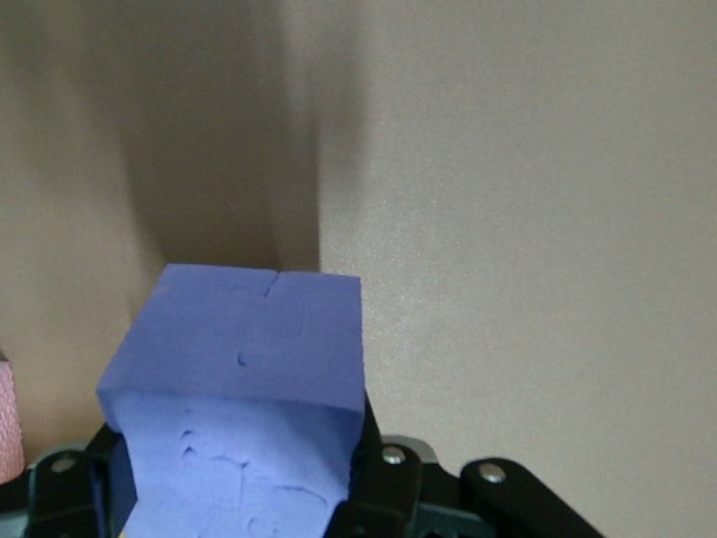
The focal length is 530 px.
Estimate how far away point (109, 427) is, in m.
0.127
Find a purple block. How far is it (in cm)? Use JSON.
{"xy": [231, 390], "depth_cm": 12.0}
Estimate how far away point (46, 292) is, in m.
0.236
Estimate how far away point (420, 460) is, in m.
0.113
